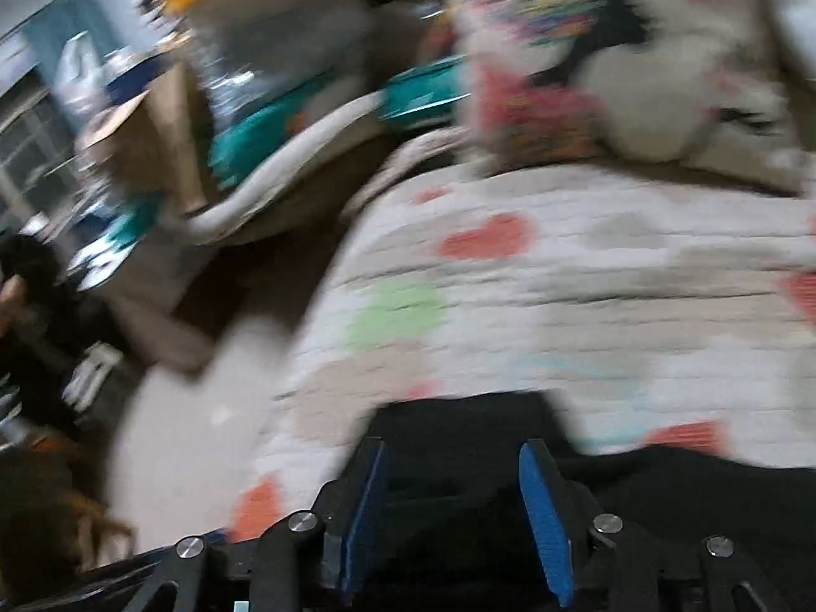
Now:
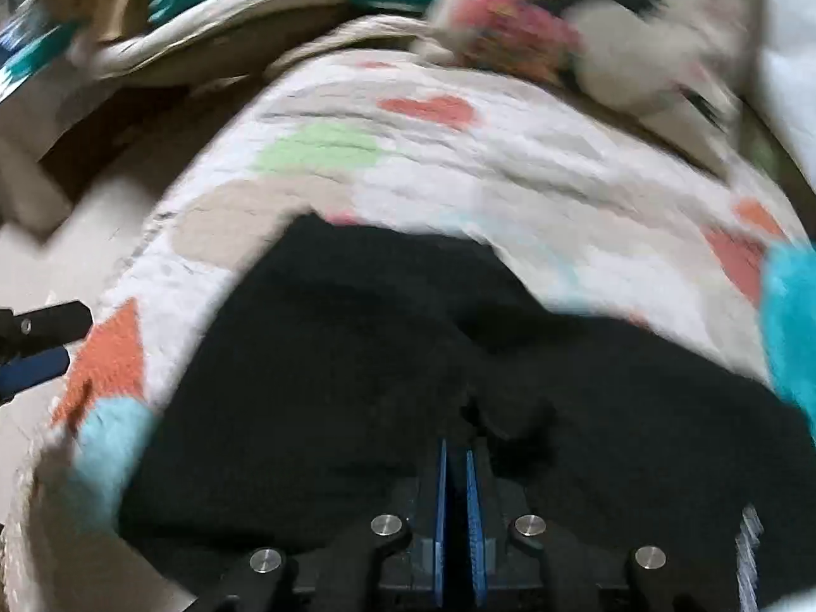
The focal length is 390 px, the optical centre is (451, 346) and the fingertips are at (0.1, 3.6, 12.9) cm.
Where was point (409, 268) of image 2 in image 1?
[467, 447]
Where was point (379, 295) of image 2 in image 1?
[443, 480]
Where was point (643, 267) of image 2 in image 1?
[714, 356]
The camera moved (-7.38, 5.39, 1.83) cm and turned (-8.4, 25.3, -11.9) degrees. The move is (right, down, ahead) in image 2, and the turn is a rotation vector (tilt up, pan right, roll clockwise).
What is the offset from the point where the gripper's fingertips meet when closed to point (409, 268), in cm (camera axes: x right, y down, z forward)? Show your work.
Same point in image 1: (467, 447)
Lens distortion: small
Corrected for the turn = (467, 447) rotated by (8.4, -25.3, 11.9) degrees = (271, 376)
Disparity in x = 271 - 409 = -138 px
Pixels from centre = 271 - 451 = -180 px
Depth = (focal length · move right - pixels from centre · move ahead) / disparity = (390 · (-7.38) - (-180) · 1.83) / (-138) = (-2878.2 - (-329.4)) / (-138) = -2548.8 / (-138) = 18.5 cm
Right of the camera = (x - centre x) · depth / focal length = (409 - 451) · 18.5 / 390 = -2.0 cm
Down from the camera = (y - centre y) · depth / focal length = (268 - 346) · 18.5 / 390 = -3.7 cm
From the fingertips = (right, down, depth) - fingertips = (-2.0, -3.7, 18.5) - (0.1, 3.6, 12.9) = (-2.1, -7.3, 5.6) cm
Would closing now pinch that exact spot? no
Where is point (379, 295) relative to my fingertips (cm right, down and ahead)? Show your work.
Same point in image 1: (443, 480)
Lens distortion: small
Corrected for the turn = (443, 480) rotated by (8.4, -25.3, 11.9) degrees = (236, 407)
Disparity in x = 236 - 379 = -143 px
Pixels from centre = 236 - 451 = -215 px
Depth = (focal length · move right - pixels from centre · move ahead) / disparity = (390 · (-7.38) - (-215) · 1.83) / (-143) = (-2878.2 - (-393.45)) / (-143) = -2484.75 / (-143) = 17.4 cm
Right of the camera = (x - centre x) · depth / focal length = (379 - 451) · 17.4 / 390 = -3.2 cm
Down from the camera = (y - centre y) · depth / focal length = (295 - 346) · 17.4 / 390 = -2.3 cm
From the fingertips = (right, down, depth) - fingertips = (-3.2, -2.3, 17.4) - (0.1, 3.6, 12.9) = (-3.3, -5.9, 4.5) cm
Would closing now pinch that exact spot? no
